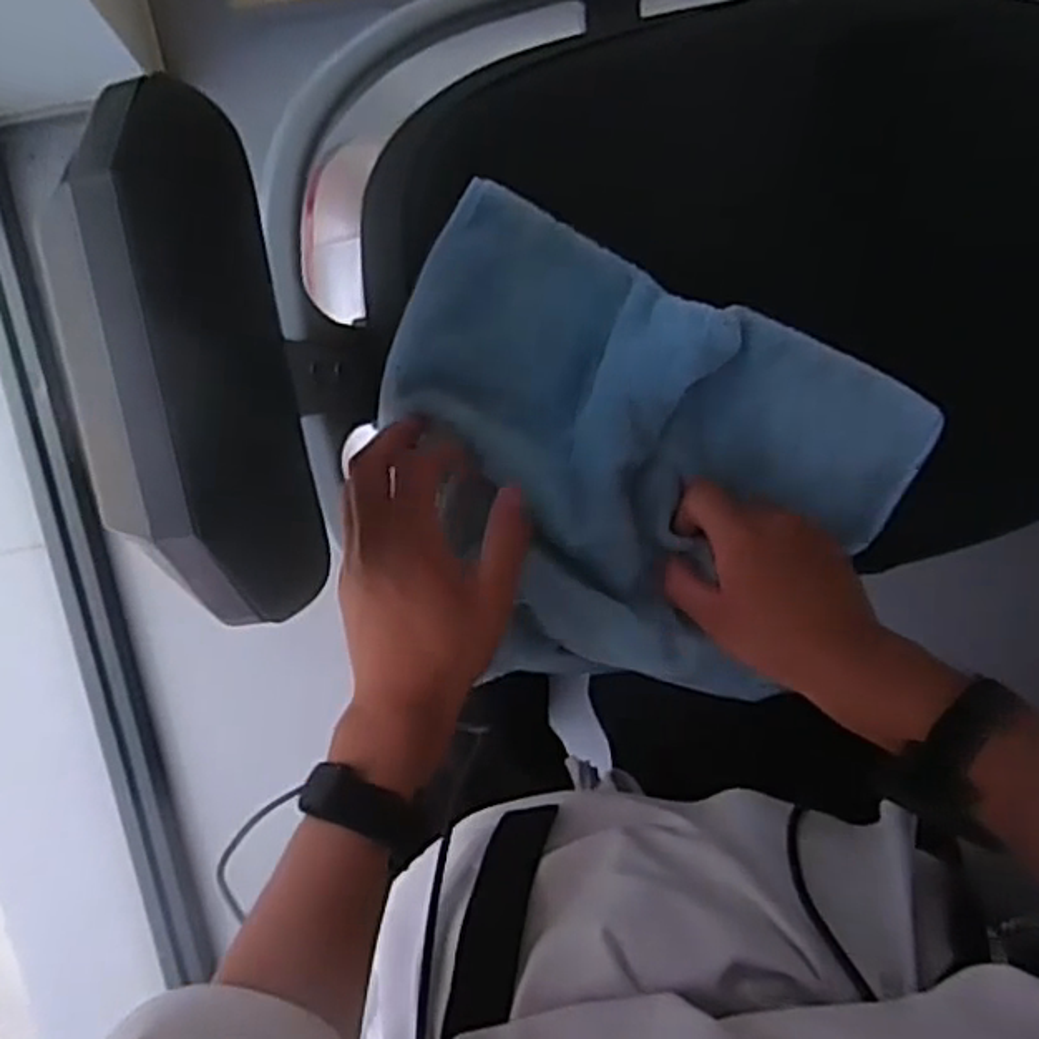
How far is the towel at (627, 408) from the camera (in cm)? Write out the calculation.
Endpoints: (406, 305), (876, 536)
Physical span ≈ 27.9 cm
Span in pixels = √((876 − 406)² + (536 − 305)²) = 524 px
Focal length ≈ 950 px
Depth = focal length × physical span / span in pixels = 950 × 27.9 / 524 = 50.6 cm
